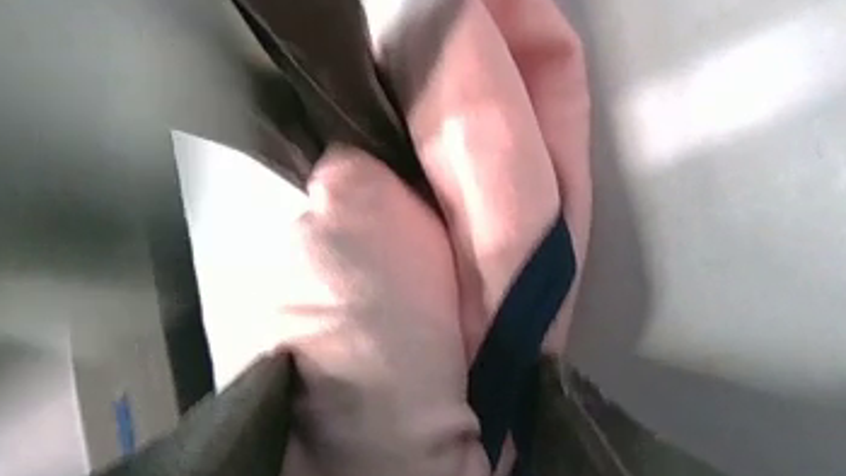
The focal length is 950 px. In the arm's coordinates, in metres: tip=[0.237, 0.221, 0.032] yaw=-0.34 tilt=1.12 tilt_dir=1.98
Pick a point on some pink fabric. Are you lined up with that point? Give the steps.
Pink fabric: pixel (392, 283)
Where the gripper would land, going straight down: (409, 359)
Error right in the picture ≈ 0.003 m
Error up in the picture ≈ 0.013 m
Picture right, in the arm's axes = (cos(yaw), sin(yaw)) = (cos(-0.34), sin(-0.34)) = (0.943, -0.333)
Picture up, in the arm's axes = (-sin(yaw), cos(yaw)) = (0.333, 0.943)
Move = error right × picture right + error up × picture up = 0.003 × (0.943, -0.333) + 0.013 × (0.333, 0.943) = (0.007, 0.011) m
New position = tip + move = (0.237, 0.221) + (0.007, 0.011) = (0.244, 0.232) m
Length of the move = √(0.007² + 0.011²) = 0.013 m
Lined up (within 0.02 m)? 0.013 < 0.02, so yes
